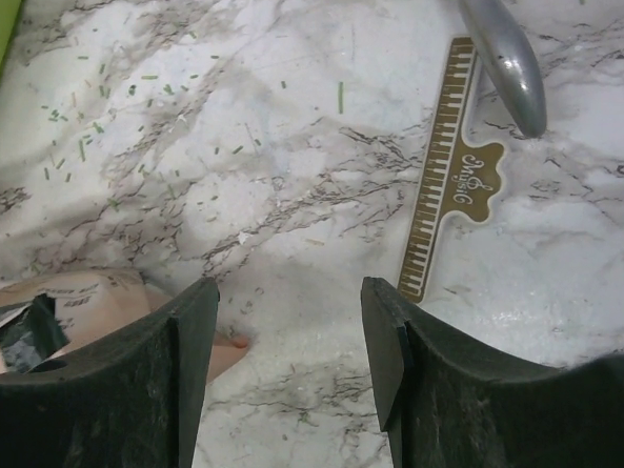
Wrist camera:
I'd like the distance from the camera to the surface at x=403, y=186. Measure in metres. 0.241 metres
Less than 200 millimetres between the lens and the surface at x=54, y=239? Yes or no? no
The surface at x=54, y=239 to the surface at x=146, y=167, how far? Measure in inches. 4.1 inches
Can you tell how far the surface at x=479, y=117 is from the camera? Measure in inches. 8.9 inches
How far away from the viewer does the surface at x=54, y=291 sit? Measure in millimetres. 220 millimetres
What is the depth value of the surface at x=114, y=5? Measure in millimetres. 285 millimetres
